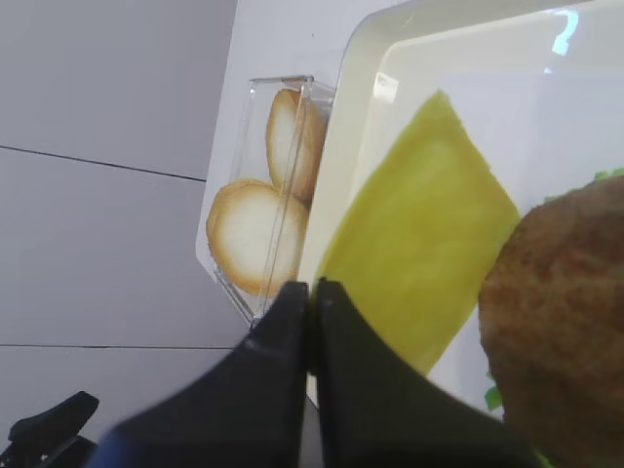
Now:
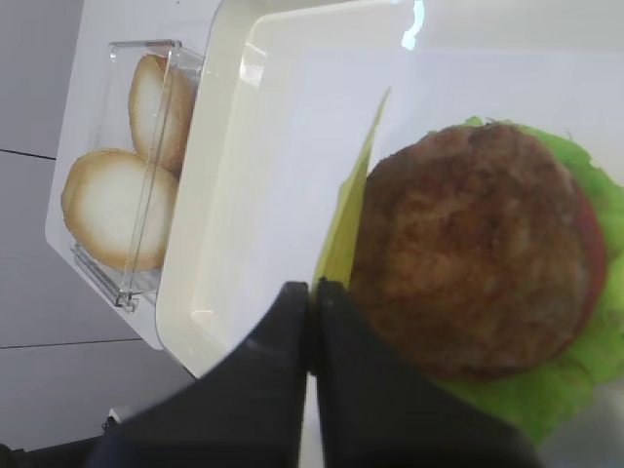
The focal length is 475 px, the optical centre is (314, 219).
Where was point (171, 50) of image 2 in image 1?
[303, 85]
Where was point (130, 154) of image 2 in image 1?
[265, 185]
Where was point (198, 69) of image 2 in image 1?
[330, 100]
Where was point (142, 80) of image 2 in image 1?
[278, 113]
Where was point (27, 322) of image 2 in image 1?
[179, 327]
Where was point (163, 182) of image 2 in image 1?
[294, 212]
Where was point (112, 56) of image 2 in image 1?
[252, 91]
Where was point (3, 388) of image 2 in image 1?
[157, 385]
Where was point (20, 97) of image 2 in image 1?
[178, 126]
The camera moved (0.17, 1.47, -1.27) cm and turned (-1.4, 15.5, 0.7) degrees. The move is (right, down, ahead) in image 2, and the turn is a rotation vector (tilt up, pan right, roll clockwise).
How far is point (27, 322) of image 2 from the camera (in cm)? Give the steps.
Match in image 1: (179, 327)
Lens distortion: small
With the camera's turn undone = (179, 327) rotated by (1.4, -15.5, -0.7) degrees = (27, 330)
Parallax in y = 330 - 322 = 8 px, too small to triangulate
Estimated depth ≈ 102.1 cm
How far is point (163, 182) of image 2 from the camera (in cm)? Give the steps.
Match in image 1: (294, 212)
Lens distortion: small
With the camera's turn undone = (294, 212) rotated by (1.4, -15.5, -0.7) degrees = (160, 201)
Parallax in y = 201 - 182 = 19 px
Pixels from centre = 201 - 219 = -18 px
Depth = (focal length * move down - pixels from centre * move ahead) / parallax = (475 * 1.47 - (-18) * (-1.27)) / 19 = (698.25 - 22.86) / 19 = 675.39 / 19 = 35.5 cm
